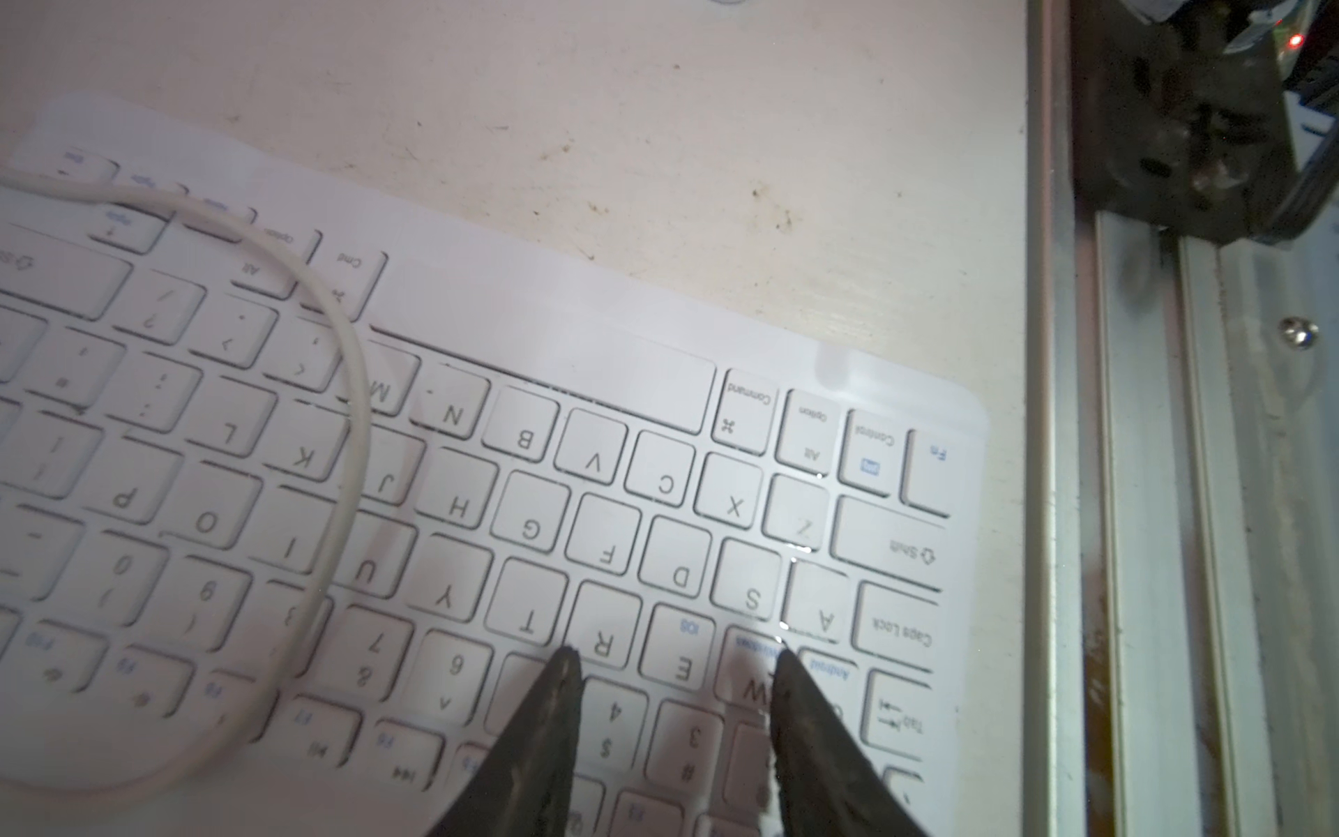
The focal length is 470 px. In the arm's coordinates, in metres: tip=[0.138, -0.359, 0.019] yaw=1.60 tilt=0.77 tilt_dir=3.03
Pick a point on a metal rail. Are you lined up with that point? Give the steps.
Metal rail: pixel (1130, 506)
Where the gripper would land if lowered vertically: (670, 670)
Gap right in the image ≈ 0.126 m
Gap up in the image ≈ 0.032 m
Image right, in the arm's axes = (cos(yaw), sin(yaw)) = (cos(1.60), sin(1.60)) = (-0.029, 1.000)
Image up, in the arm's axes = (-sin(yaw), cos(yaw)) = (-1.000, -0.029)
Move = gap right * image right + gap up * image up = 0.126 * (-0.029, 1.000) + 0.032 * (-1.000, -0.029) = (-0.036, 0.125) m
New position = tip + move = (0.138, -0.359) + (-0.036, 0.125) = (0.102, -0.234) m
Distance to move = sqrt((-0.036)^2 + 0.125^2) = 0.130 m
Lined up (within 0.02 m)? 0.130 >= 0.02, so no
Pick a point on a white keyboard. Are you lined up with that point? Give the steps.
White keyboard: pixel (550, 407)
Where the gripper would land if lowered vertically: (670, 670)
Gap right in the image ≈ -0.027 m
Gap up in the image ≈ 0.053 m
Image right, in the arm's axes = (cos(yaw), sin(yaw)) = (cos(1.60), sin(1.60)) = (-0.029, 1.000)
Image up, in the arm's axes = (-sin(yaw), cos(yaw)) = (-1.000, -0.029)
Move = gap right * image right + gap up * image up = -0.027 * (-0.029, 1.000) + 0.053 * (-1.000, -0.029) = (-0.052, -0.029) m
New position = tip + move = (0.138, -0.359) + (-0.052, -0.029) = (0.086, -0.388) m
Distance to move = sqrt((-0.052)^2 + (-0.029)^2) = 0.060 m
Lined up (within 0.02 m)? 0.060 >= 0.02, so no
